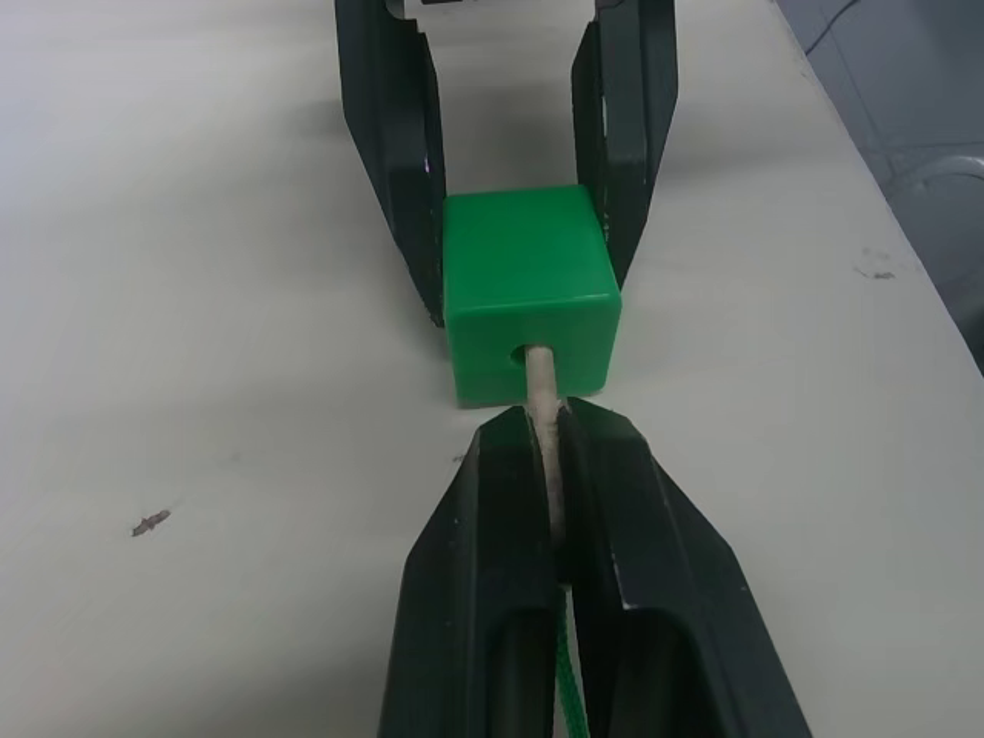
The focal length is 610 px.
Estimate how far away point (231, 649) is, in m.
0.102
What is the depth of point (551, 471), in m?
0.094
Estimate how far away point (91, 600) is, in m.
0.107
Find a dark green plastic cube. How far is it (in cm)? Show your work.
Position in the image: (526, 294)
Opposite edges: (444, 304), (618, 286)
Size in the image = sqrt((618 - 444)**2 + (304 - 286)**2) = 175 px
Physical size ~ 2.9 cm
Distance = focal length * physical size / size in the image = 610 * 2.9 / 175 = 10.1 cm
